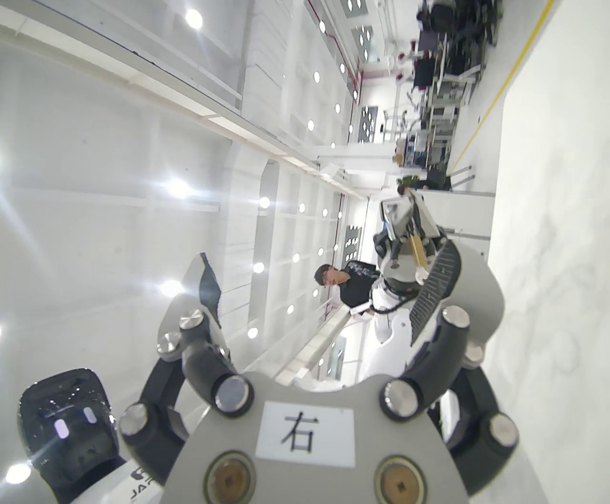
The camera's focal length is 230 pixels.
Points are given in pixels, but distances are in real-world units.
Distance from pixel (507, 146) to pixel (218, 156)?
3.68 m
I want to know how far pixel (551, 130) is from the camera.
0.29 m
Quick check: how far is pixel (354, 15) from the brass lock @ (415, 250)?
6.73 m
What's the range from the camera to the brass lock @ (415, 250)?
0.25 m
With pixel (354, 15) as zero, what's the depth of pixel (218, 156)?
-1.28 m
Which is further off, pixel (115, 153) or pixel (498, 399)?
pixel (115, 153)
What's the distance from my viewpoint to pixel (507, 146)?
0.45 m
